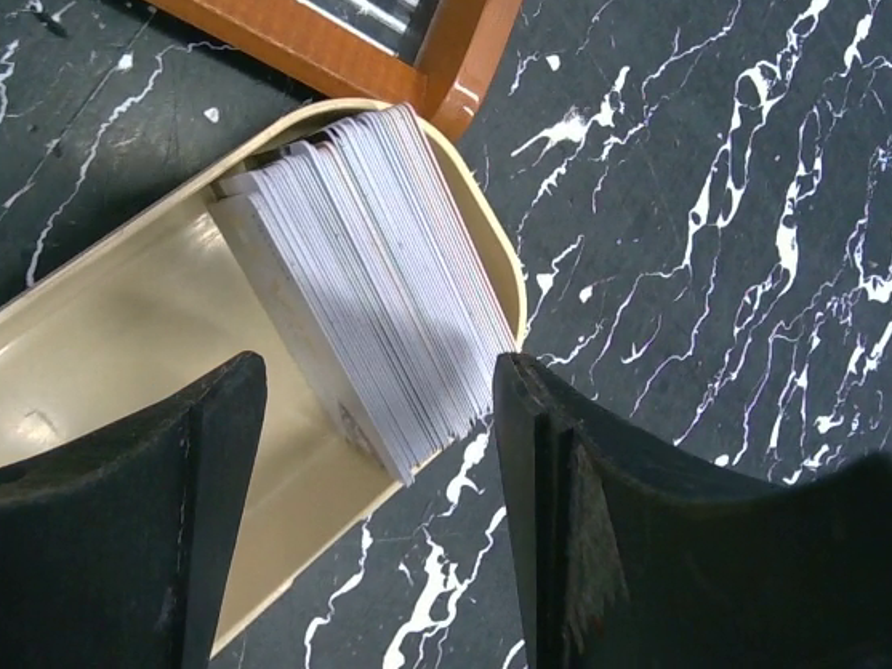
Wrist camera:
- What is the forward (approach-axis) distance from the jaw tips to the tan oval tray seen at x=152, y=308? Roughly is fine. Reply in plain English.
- The gripper's remaining advance to be level with the tan oval tray is 0.03 m.
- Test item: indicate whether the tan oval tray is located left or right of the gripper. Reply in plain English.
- From the hand's current position, the tan oval tray is to the left.
